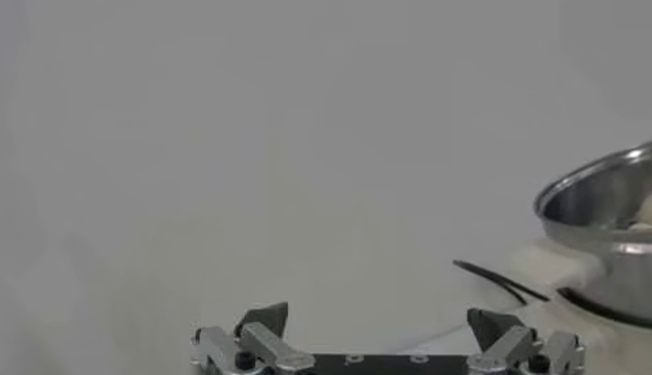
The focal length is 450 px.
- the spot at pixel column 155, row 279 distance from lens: 63 centimetres.
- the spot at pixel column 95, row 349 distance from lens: 63 centimetres.
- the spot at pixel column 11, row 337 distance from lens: 63 centimetres.
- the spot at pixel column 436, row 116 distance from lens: 63 centimetres.
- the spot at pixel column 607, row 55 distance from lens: 64 centimetres.
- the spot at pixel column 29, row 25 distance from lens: 59 centimetres.
